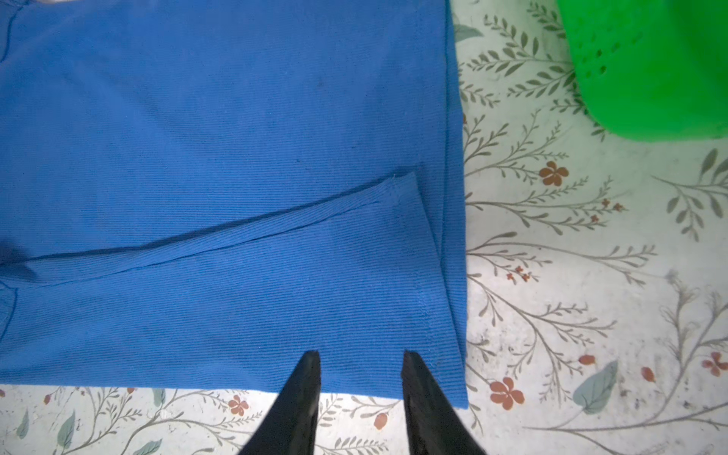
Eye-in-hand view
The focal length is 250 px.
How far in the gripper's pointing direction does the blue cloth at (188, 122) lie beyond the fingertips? roughly 5 in
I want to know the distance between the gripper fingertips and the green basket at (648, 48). roughly 6 in
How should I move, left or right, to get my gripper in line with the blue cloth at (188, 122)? left
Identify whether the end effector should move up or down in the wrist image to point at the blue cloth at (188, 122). up
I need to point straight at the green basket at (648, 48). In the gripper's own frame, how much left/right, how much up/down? right: 4 in, up: 4 in
